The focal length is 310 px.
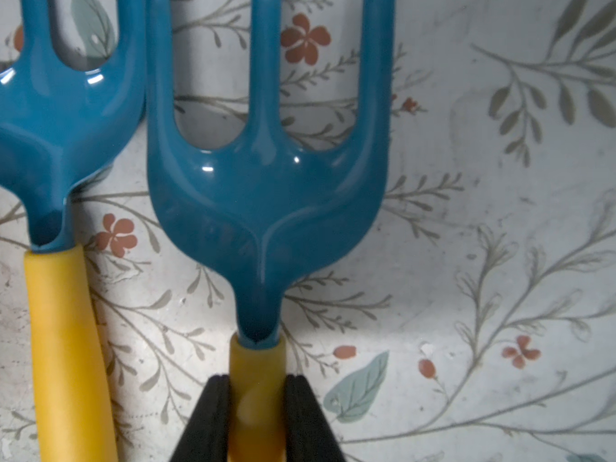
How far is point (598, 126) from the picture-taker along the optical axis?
0.112m

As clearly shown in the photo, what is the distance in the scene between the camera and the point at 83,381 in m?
0.101

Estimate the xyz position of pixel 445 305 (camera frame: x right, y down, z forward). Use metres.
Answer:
(0.049, 0.025, 0.122)

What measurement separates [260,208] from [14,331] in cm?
11.5

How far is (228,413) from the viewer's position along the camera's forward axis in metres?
0.081

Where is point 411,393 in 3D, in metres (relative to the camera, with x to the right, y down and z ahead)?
(0.039, 0.059, 0.130)

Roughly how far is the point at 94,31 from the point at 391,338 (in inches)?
5.75

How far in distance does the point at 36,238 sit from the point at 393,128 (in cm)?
12.5

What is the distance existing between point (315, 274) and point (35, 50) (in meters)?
0.118

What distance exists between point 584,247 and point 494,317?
36mm

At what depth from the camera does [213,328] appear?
0.117 m

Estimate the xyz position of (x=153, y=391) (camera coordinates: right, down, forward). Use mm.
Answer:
(-65, 63, 121)

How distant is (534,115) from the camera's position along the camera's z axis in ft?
0.358

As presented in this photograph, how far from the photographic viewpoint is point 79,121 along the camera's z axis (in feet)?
0.297

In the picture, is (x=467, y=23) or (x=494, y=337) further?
(x=494, y=337)

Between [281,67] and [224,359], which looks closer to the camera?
[281,67]

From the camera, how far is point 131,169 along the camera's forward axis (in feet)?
0.330

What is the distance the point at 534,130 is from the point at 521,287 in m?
0.051

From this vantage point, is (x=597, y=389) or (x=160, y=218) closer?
(x=160, y=218)

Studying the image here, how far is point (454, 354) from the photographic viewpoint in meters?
0.127

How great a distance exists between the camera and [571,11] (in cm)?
10.3
